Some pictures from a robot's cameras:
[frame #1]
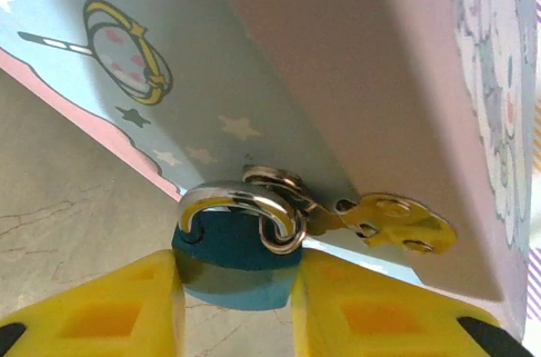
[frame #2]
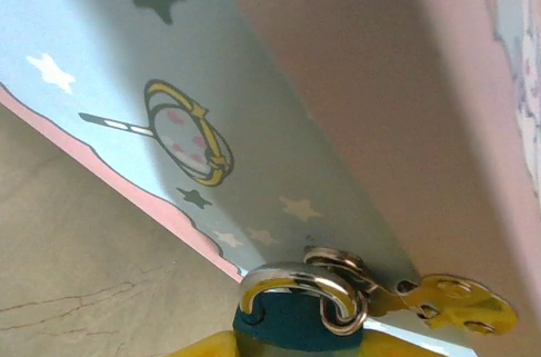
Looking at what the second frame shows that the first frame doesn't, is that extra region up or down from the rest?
up
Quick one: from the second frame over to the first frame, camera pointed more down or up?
down
